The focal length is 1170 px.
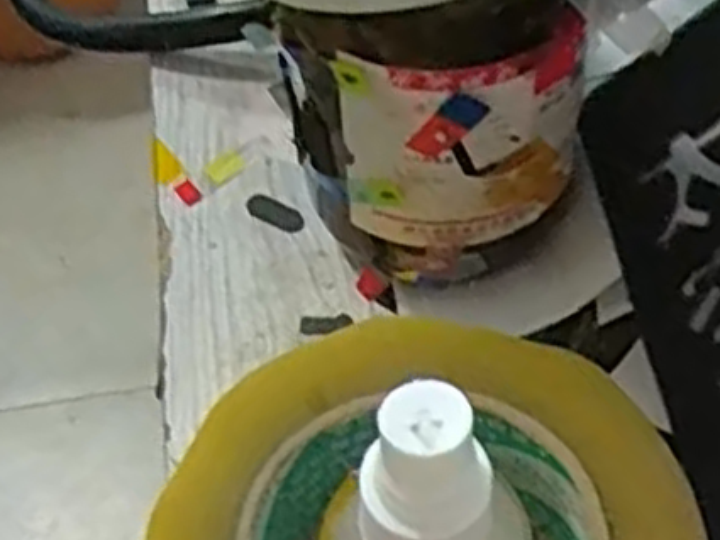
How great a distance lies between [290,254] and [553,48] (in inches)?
4.90

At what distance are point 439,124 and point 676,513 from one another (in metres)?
0.107

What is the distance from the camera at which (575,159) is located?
1.099 ft

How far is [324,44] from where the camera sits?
0.902ft

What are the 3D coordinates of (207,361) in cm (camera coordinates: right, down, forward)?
(-4.6, 2.7, 35.2)

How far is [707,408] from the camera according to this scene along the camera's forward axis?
0.902 ft

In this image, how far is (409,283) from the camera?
0.349 m

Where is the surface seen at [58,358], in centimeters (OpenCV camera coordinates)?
(-31.9, 9.3, 124.8)

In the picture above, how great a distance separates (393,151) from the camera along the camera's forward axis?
0.296m

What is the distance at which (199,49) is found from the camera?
0.411 meters

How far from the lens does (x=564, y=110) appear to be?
307 millimetres

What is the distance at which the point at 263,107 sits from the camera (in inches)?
16.03

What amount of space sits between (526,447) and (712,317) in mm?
56

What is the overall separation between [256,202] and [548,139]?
0.356 ft

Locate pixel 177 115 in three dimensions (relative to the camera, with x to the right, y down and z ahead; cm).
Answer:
(-6.4, -5.4, 41.0)

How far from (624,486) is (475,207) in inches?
3.50

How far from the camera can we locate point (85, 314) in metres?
1.258

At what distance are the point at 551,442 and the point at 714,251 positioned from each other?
0.216ft
